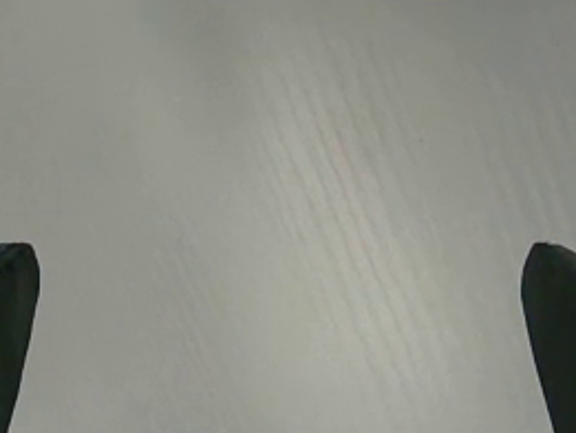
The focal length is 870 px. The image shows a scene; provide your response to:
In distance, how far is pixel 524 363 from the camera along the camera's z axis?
0.252 meters

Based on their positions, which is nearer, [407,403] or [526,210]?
[526,210]

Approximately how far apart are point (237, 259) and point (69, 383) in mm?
90

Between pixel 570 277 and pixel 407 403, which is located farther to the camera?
pixel 407 403

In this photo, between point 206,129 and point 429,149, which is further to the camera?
point 206,129

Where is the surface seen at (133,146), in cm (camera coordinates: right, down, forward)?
(-4.8, -2.2, 26.8)

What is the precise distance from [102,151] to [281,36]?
0.073 meters

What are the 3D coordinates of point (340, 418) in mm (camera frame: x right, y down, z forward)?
(17, 64, 281)

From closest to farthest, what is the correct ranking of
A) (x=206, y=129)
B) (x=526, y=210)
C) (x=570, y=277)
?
1. (x=570, y=277)
2. (x=526, y=210)
3. (x=206, y=129)

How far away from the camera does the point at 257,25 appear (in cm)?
23.9

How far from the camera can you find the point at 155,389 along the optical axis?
0.302 metres

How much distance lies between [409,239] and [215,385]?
8.9 cm

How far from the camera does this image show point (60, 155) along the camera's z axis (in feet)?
0.913

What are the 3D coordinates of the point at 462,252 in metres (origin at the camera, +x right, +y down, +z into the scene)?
(0.049, 0.010, 0.245)

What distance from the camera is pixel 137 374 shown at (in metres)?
0.302

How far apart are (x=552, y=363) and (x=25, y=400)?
239mm

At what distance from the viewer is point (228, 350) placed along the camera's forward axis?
286 millimetres

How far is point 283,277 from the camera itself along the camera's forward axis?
0.878 ft

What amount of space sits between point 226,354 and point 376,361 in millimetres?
50

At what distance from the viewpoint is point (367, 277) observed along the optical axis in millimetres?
258

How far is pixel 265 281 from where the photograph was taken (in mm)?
271

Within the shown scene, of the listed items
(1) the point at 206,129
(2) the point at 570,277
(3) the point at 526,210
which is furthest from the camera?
(1) the point at 206,129

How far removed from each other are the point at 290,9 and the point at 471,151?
0.062m
